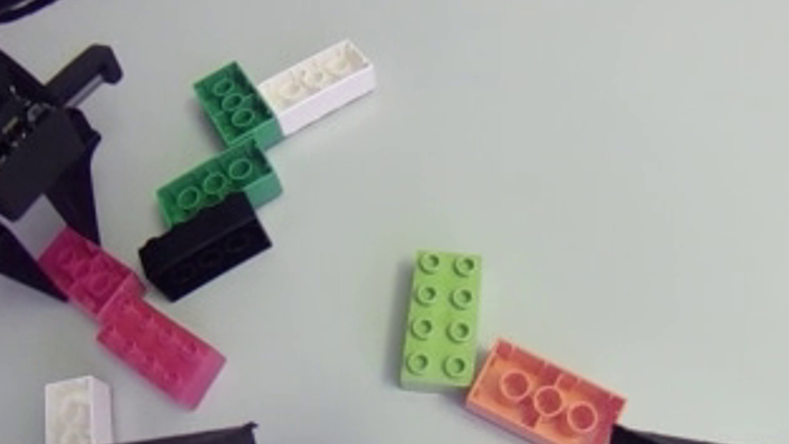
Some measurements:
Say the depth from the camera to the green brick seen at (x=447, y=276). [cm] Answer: 26.2 centimetres, roughly.
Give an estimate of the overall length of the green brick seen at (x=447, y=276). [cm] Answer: About 6.2 centimetres, I think.
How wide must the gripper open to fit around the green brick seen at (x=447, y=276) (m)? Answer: Somewhere near 0.029 metres.
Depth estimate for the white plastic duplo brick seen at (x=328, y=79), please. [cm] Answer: Somewhere near 32.1 centimetres.
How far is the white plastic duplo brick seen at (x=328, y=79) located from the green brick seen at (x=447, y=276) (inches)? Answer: Around 5.9 inches.
